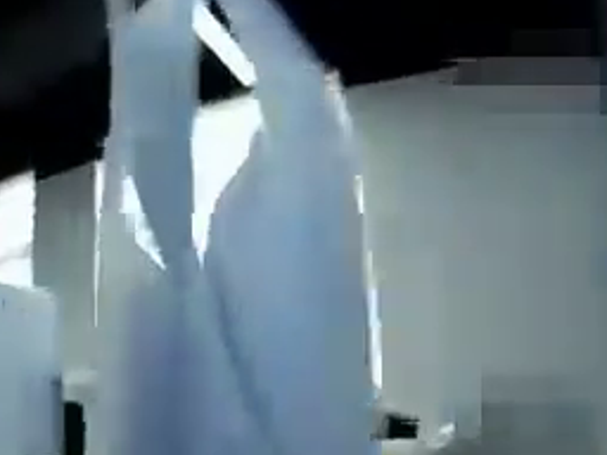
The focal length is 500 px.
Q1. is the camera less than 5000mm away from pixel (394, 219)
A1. Yes.

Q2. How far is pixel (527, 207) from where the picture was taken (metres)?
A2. The camera is 2.320m from pixel (527, 207).

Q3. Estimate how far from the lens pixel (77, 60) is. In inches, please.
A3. It's 100.9in away.

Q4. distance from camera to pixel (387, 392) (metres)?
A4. Estimated at 2.303m.

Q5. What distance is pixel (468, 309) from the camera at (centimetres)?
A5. Pixel (468, 309) sits about 228.9cm away.

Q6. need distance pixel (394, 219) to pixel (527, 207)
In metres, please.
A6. Somewhere around 0.691m.

